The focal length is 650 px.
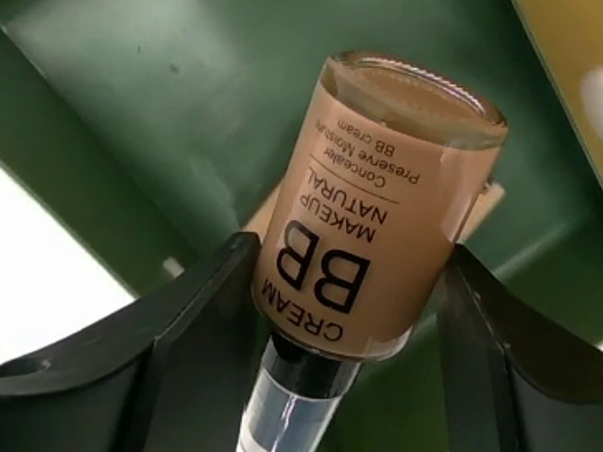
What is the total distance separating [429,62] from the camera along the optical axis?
0.22 metres

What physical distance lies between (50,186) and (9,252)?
0.235ft

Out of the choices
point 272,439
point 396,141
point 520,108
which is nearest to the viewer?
point 396,141

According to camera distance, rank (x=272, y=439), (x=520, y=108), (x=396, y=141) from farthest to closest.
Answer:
(x=520, y=108), (x=272, y=439), (x=396, y=141)

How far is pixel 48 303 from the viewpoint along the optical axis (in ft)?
0.76

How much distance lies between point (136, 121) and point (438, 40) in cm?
10.3

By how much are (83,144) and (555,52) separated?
136 mm

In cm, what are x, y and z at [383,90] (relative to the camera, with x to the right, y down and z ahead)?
(1.4, -2.3, 10.9)

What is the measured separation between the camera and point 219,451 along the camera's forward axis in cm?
9.1

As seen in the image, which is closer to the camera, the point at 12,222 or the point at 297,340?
the point at 297,340

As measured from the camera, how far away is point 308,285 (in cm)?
11.9

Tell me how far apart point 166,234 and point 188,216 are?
0.044ft

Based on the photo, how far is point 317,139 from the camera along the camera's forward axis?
114 mm

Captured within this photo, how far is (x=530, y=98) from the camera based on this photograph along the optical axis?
22.7 centimetres

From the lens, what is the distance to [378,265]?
0.11m

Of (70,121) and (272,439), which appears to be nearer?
(272,439)

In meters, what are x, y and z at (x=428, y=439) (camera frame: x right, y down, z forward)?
(0.019, 0.032, 0.098)

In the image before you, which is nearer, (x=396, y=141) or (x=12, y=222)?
(x=396, y=141)

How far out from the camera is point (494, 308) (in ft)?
0.32

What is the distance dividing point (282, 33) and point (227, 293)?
121 millimetres

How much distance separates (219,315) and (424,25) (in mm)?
147

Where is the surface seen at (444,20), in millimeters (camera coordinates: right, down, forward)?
(49, -70, 214)

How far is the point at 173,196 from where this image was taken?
0.22m
